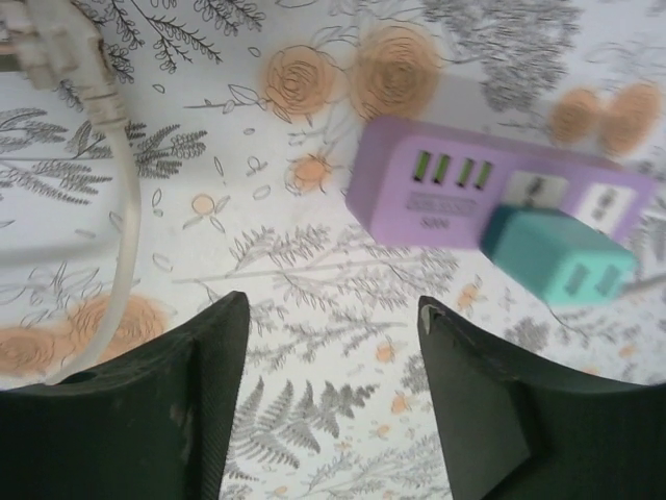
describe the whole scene A purple rectangular block with green slots and a teal block against its lower side sit on a white surface printed with orange flowers and gray leaves. A pale cable with a connector runs down the left side. Two dark gripper fingers reach in from the bottom, with nothing between them.
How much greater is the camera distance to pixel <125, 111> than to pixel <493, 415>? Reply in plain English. Seen from the camera, pixel <125, 111> lies further off than pixel <493, 415> by about 6.4 centimeters.
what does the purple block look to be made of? Plastic, by the look of it
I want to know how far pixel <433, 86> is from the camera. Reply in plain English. From the viewpoint of this photo, pixel <433, 86> is 18.0 centimeters away.
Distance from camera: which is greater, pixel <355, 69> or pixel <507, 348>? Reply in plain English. Measured from the camera, the farther of pixel <355, 69> and pixel <507, 348> is pixel <355, 69>.
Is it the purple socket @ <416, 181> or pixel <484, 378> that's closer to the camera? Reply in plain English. Measured from the camera, the closer of the purple socket @ <416, 181> and pixel <484, 378> is pixel <484, 378>.
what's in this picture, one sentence A wrist-camera view of two dark gripper fingers over a floral-patterned surface holding a purple block, a teal block and a pale cable.
